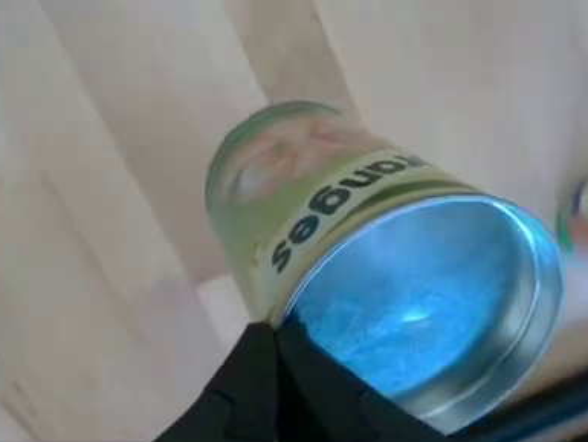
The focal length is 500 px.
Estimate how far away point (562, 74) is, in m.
0.304
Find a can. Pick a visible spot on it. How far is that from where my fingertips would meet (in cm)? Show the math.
Where the fingertips would meet: at (271, 354), depth ≈ 10.9 cm
Can: at (410, 265), depth ≈ 12.0 cm
Ahead = object depth - fingertip depth = 12.0 - 10.9 = 1.1 cm
Right of the fingertips ≈ 3.5 cm
Down from the fingertips ≈ -2.0 cm
Distance = √(ahead² + right² + down²) = √(1.1² + 3.5² + (-2.0)²) = 4.2 cm
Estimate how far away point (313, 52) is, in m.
0.294
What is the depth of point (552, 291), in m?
0.120
